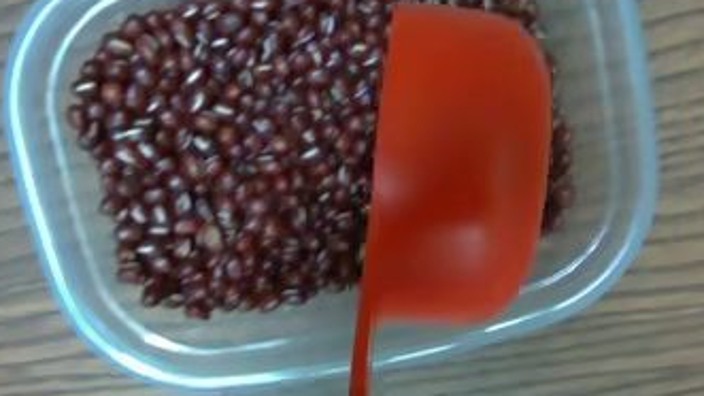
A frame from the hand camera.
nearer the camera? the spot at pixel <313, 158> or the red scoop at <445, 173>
The red scoop at <445, 173>
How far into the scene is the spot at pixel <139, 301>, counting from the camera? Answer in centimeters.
About 19.3 cm
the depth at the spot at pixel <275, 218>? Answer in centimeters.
About 21.1 cm
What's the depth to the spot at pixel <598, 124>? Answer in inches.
About 7.2 in
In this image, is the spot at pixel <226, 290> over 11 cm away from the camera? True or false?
True
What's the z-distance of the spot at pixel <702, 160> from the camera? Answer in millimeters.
About 246 mm
